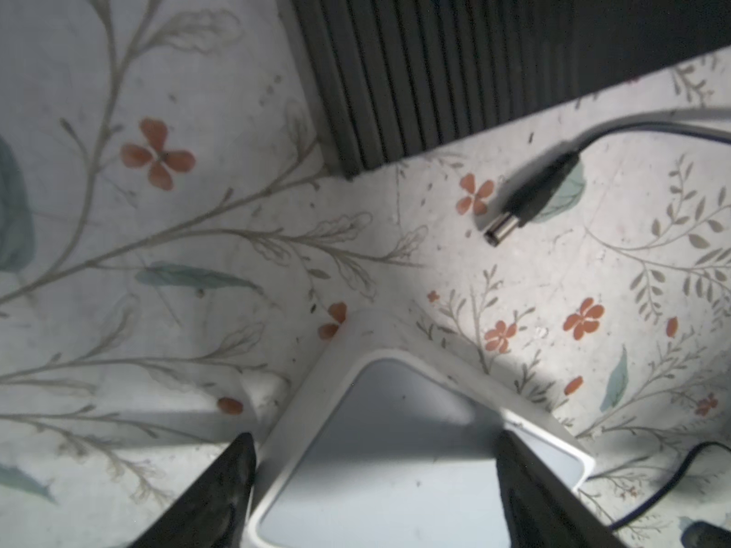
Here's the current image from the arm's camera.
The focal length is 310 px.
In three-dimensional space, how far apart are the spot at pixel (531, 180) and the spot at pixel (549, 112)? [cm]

about 1.8 cm

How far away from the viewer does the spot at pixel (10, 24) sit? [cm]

about 6.3 cm

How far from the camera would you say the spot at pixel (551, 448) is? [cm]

about 10.2 cm

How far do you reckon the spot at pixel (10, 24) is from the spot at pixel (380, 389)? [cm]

about 10.6 cm

